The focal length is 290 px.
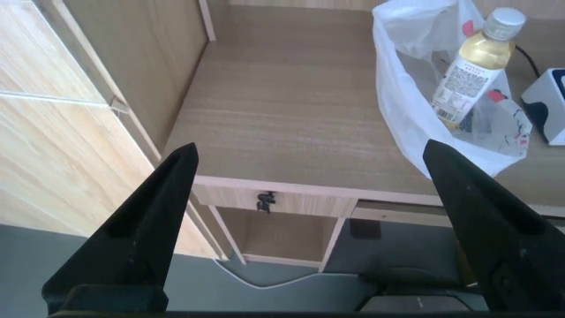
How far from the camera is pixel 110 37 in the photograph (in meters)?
0.34

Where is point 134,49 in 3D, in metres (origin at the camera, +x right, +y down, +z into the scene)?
(-0.202, -0.156, 0.390)

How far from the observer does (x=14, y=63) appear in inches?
12.88

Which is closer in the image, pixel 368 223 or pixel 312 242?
pixel 312 242

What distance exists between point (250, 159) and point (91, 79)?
22.7cm

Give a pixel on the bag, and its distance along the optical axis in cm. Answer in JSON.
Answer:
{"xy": [415, 97], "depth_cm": 39.2}

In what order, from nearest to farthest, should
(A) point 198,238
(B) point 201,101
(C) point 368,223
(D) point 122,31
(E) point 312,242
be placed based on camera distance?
(D) point 122,31, (B) point 201,101, (A) point 198,238, (E) point 312,242, (C) point 368,223

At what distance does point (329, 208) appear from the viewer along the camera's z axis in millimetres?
533

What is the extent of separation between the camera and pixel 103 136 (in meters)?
0.43

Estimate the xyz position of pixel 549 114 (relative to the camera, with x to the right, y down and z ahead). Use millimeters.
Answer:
(422, -82, 466)

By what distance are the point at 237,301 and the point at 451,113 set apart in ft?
2.89

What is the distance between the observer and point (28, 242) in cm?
118.2

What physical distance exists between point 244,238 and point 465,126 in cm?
71.5

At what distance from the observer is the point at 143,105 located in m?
0.42

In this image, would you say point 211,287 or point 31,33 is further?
point 211,287

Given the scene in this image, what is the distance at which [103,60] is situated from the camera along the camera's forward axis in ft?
1.10

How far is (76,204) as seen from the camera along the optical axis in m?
0.71
